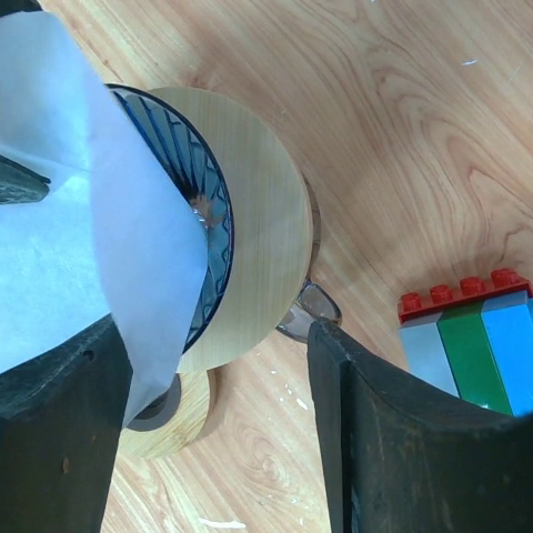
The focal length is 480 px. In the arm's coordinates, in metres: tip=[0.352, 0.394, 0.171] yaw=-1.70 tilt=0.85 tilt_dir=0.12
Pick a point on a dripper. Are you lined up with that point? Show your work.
Dripper: at (214, 247)
Where the gripper would land if lowered straight down: (255, 302)
Error right in the image: about -0.002 m
Error up in the image: about 0.024 m
Image right, in the arm's axes = (cos(yaw), sin(yaw)) = (cos(-1.70), sin(-1.70)) = (-0.129, -0.992)
Image up, in the arm's axes = (-sin(yaw), cos(yaw)) = (0.992, -0.129)
Move = error right * image right + error up * image up = -0.002 * (-0.129, -0.992) + 0.024 * (0.992, -0.129) = (0.024, -0.001) m
Target = tip + move = (0.352, 0.394) + (0.024, -0.001) = (0.376, 0.393) m
Length of the move = sqrt(0.024^2 + (-0.001)^2) = 0.024 m
Lined up (within 0.02 m)? 0.024 >= 0.02, so no
